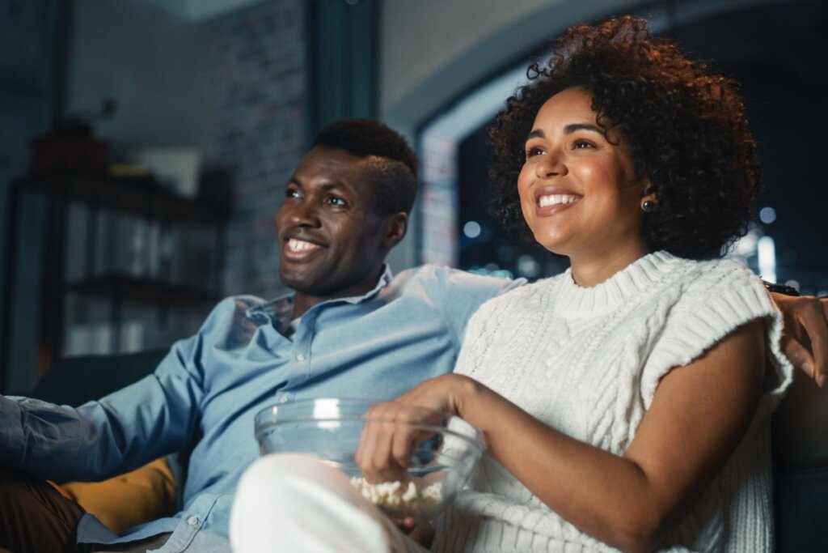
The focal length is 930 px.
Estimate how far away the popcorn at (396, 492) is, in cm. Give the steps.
Edge pixels: (351, 484), (442, 489)
Real span ≈ 10.3 cm
Apparent span = √((442 - 351)² + (489 - 484)²) = 91 px
Distance from the camera = focal length × real span / apparent span = 930 × 10.3 / 91 = 105.3 cm
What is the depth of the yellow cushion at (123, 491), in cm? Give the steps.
Edge pixels: (65, 497), (173, 473)
Real span ≈ 22.7 cm
Apparent span = √((173 - 65)² + (497 - 473)²) = 111 px
Distance from the camera = focal length × real span / apparent span = 930 × 22.7 / 111 = 190.2 cm
